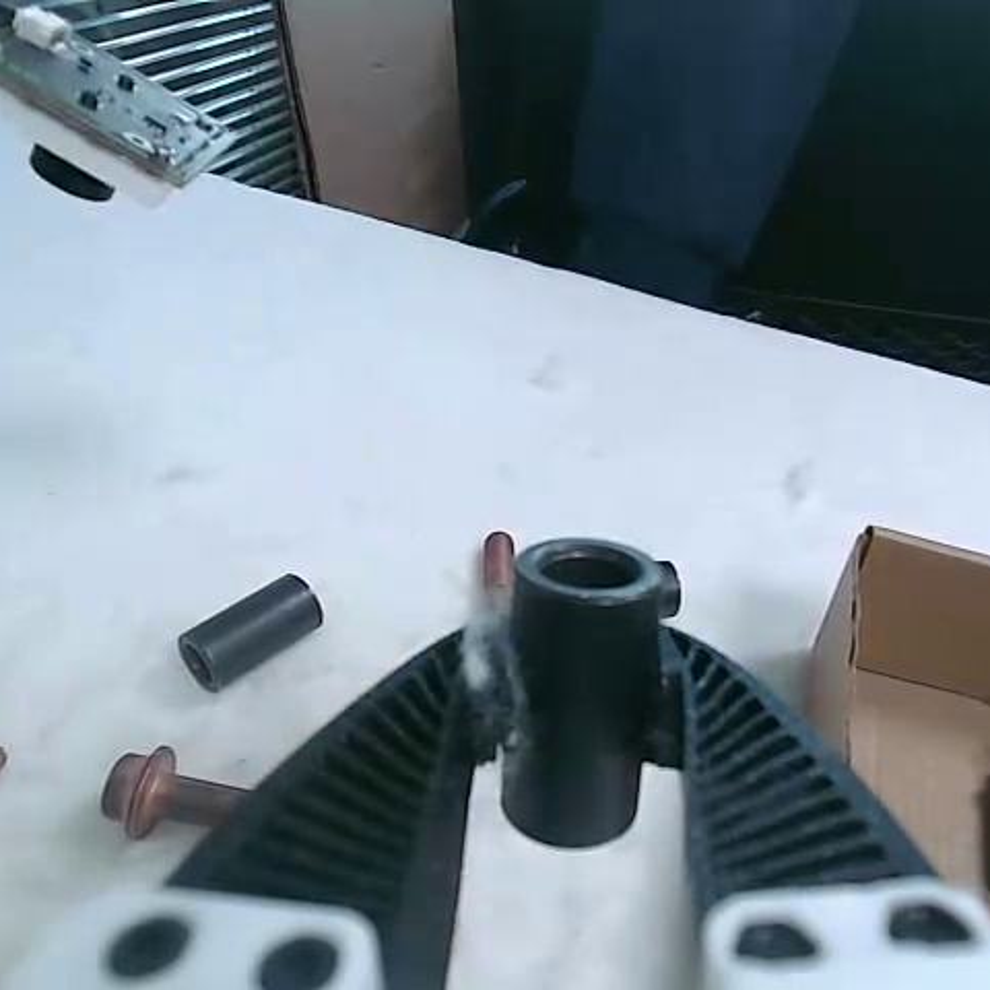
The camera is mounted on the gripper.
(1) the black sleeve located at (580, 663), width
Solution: 1.9 cm
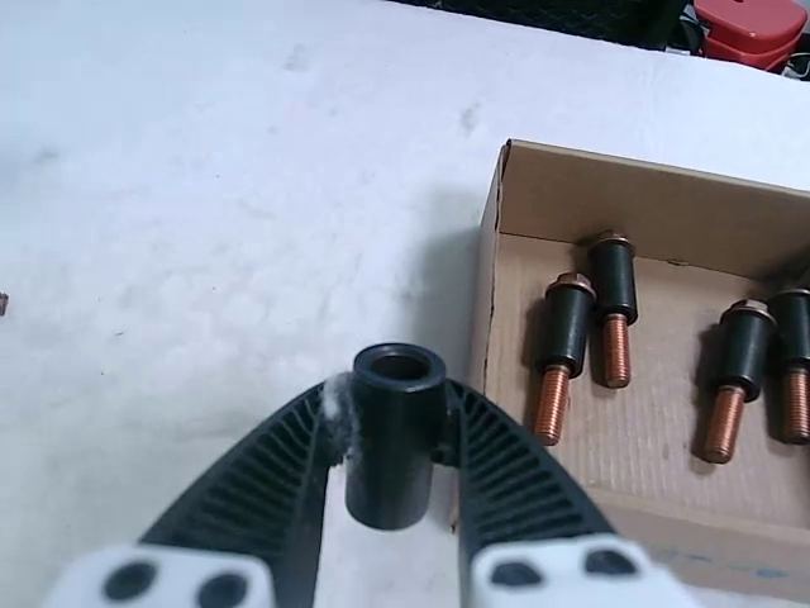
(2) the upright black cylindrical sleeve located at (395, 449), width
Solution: 2.0 cm
